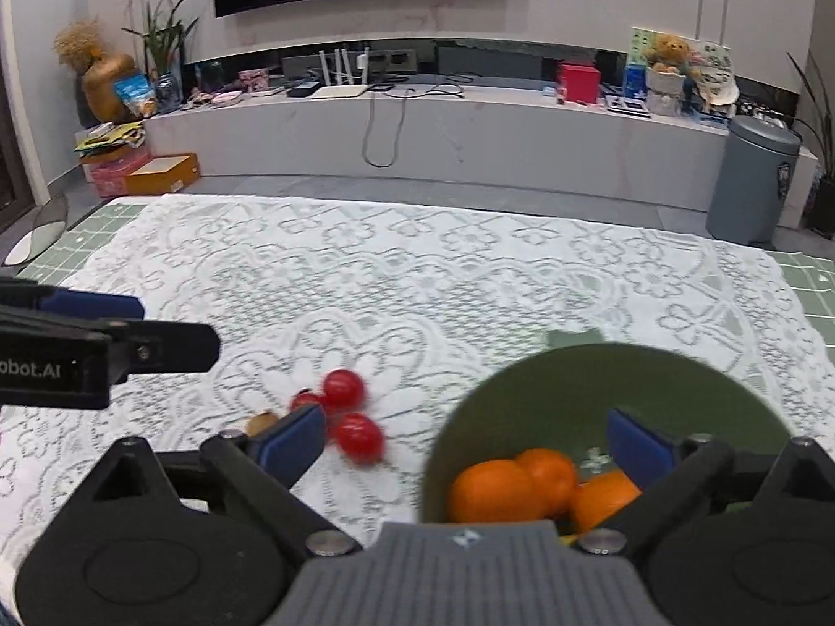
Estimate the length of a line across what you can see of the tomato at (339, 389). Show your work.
Real size ≈ 2.9 cm
Edge pixels: (322, 392), (364, 387)
Size in the image = √((364 - 322)² + (392 - 387)²) = 42 px
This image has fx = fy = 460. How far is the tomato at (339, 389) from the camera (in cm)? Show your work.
Distance from the camera = focal length × real size / size in the image = 460 × 2.9 / 42 = 31.8 cm
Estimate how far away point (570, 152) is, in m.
1.467
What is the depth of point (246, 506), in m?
0.063
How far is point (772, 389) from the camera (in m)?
0.319
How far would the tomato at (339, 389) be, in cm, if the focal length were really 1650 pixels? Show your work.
Distance from the camera = focal length × real size / size in the image = 1650 × 2.9 / 42 = 113.9 cm
